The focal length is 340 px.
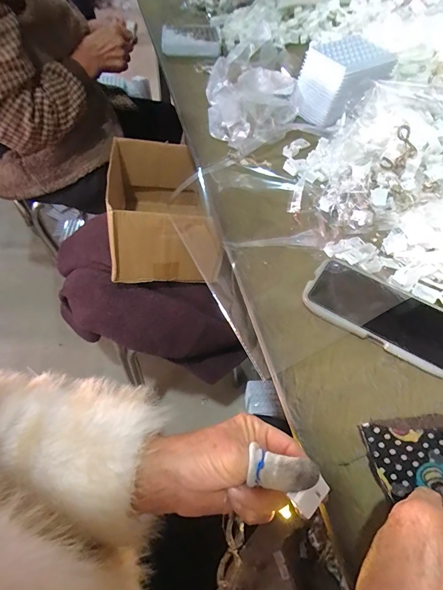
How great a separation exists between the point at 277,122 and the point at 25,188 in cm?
56.4

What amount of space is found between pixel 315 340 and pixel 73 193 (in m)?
0.678

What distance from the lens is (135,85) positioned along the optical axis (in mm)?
1439

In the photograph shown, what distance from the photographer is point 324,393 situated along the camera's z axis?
0.332m

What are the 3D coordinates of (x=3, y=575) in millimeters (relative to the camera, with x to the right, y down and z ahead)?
(-111, 143, 172)

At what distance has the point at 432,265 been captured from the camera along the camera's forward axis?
1.335 feet

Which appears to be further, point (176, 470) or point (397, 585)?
point (176, 470)

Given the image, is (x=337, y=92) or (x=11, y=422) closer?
(x=11, y=422)

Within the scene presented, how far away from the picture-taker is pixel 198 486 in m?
0.253

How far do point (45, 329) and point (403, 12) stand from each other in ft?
4.253

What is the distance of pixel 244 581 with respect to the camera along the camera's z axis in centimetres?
79.6

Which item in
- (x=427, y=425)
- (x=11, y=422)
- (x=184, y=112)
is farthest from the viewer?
(x=184, y=112)

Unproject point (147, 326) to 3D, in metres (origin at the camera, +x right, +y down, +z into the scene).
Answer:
(-0.134, 0.057, 0.614)

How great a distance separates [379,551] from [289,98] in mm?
565

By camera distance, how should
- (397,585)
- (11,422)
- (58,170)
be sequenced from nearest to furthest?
(397,585)
(11,422)
(58,170)

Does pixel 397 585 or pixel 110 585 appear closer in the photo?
pixel 397 585

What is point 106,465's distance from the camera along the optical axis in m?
0.250

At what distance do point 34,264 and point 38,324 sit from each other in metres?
0.301

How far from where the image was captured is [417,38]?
2.252 ft

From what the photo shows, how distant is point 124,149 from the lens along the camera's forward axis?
672 mm

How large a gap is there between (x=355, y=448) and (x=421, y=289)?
8.14 inches

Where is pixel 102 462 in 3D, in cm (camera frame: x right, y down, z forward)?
(-8.9, 12.5, 25.1)

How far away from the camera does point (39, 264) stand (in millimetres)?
1279
